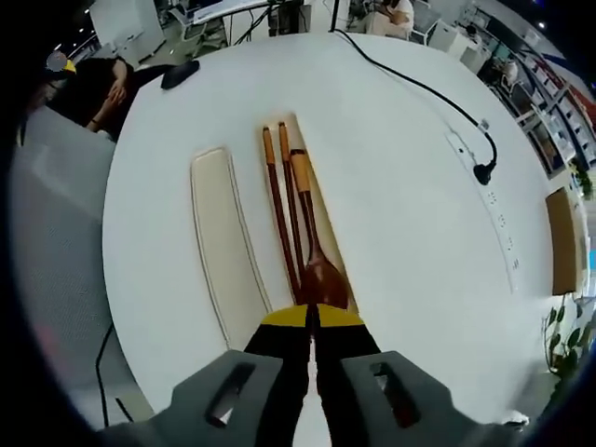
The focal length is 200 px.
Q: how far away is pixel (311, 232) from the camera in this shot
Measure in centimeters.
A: 17.7 cm
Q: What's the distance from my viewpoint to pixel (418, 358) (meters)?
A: 0.146 m
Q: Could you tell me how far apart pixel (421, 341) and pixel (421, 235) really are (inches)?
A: 4.7 in
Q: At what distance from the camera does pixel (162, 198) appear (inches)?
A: 7.6 in
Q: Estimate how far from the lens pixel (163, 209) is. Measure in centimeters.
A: 18.8 cm
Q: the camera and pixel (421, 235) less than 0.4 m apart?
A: Yes
